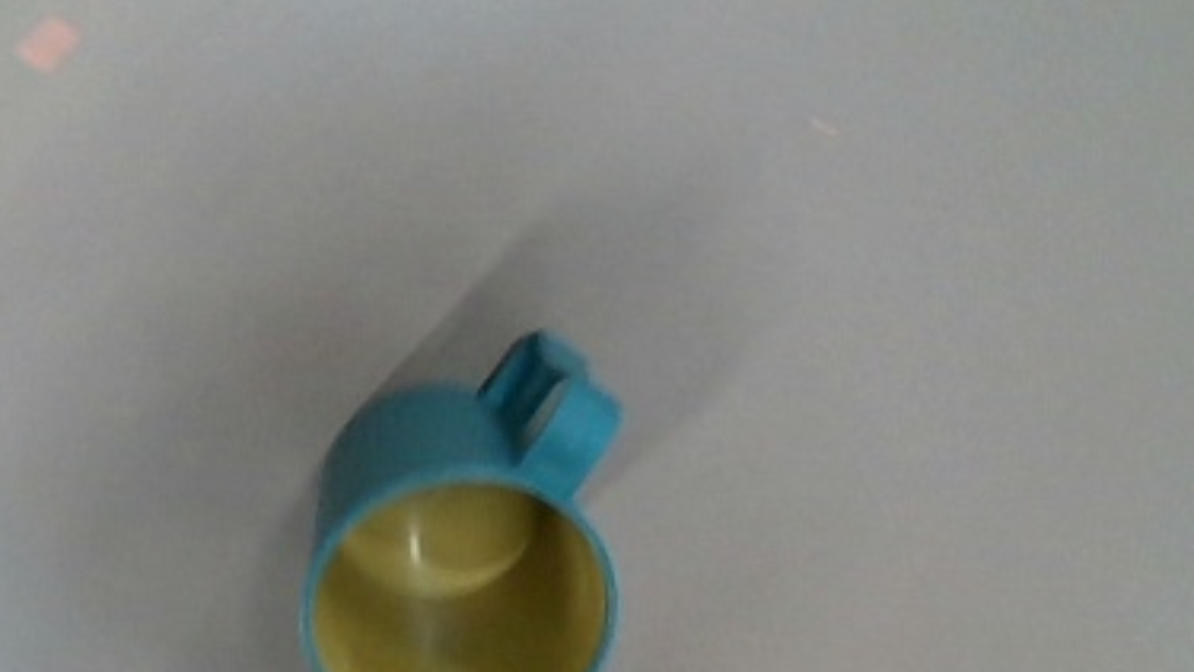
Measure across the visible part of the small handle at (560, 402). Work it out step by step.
Actual span ≈ 2.8 cm
Opposite edges: (516, 447), (588, 375)
Span in the image = √((588 − 516)² + (447 − 375)²) = 102 px
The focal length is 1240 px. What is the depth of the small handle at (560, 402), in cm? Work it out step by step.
Distance from the camera = focal length × actual span / span in the image = 1240 × 2.8 / 102 = 34.0 cm
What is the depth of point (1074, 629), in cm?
44.0
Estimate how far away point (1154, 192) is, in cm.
38.4
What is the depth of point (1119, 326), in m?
0.400
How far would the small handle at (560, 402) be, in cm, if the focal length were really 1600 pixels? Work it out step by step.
Distance from the camera = focal length × actual span / span in the image = 1600 × 2.8 / 102 = 43.9 cm
